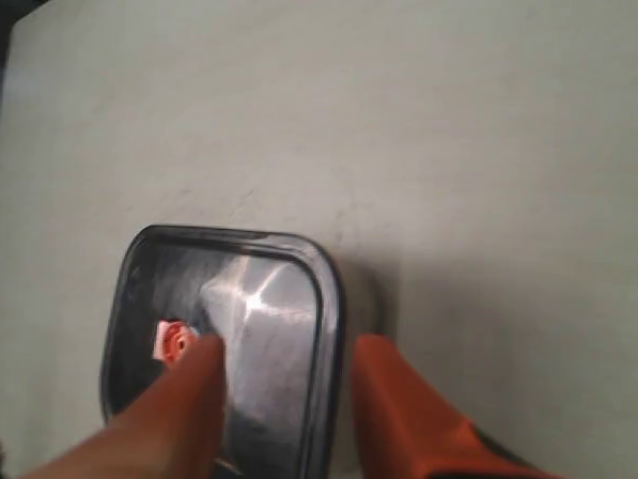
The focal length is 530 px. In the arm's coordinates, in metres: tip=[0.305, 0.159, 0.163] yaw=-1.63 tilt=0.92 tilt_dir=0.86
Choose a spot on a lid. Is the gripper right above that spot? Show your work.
Lid: at (285, 298)
Where the gripper would land: (568, 347)
Error right in the picture ≈ -0.120 m
Error up in the picture ≈ 0.021 m
Picture right, in the arm's axes = (cos(yaw), sin(yaw)) = (cos(-1.63), sin(-1.63)) = (-0.059, -0.998)
Picture up, in the arm's axes = (-sin(yaw), cos(yaw)) = (0.998, -0.059)
Move = error right · picture right + error up · picture up = -0.120 · (-0.059, -0.998) + 0.021 · (0.998, -0.059) = (0.028, 0.119) m
Goal = tip + move = (0.305, 0.159) + (0.028, 0.119) = (0.333, 0.278) m
Distance to move = √(0.028² + 0.119²) = 0.122 m
Lined up (within 0.02 m)? 0.122 ≥ 0.02, so no
